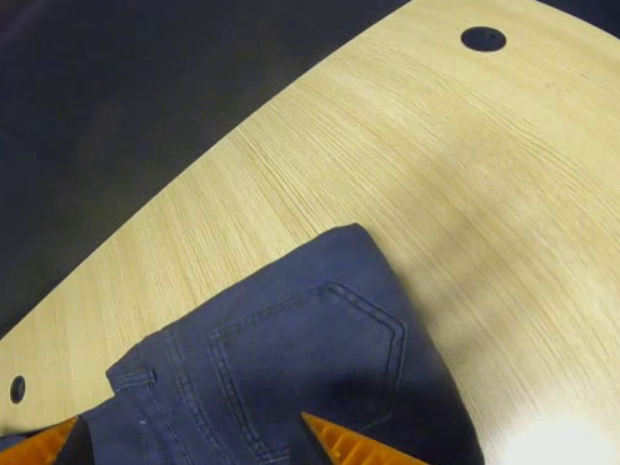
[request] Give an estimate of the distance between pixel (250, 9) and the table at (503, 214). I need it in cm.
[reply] about 32.9 centimetres
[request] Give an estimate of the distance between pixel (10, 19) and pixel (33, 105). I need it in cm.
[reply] about 10.9 centimetres
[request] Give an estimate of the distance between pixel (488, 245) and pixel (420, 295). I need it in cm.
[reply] about 7.3 centimetres
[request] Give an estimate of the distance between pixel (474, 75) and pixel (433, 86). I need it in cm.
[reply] about 5.4 centimetres
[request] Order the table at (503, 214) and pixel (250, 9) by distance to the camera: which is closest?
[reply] the table at (503, 214)
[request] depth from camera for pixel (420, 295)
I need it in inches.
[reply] about 12.2 inches
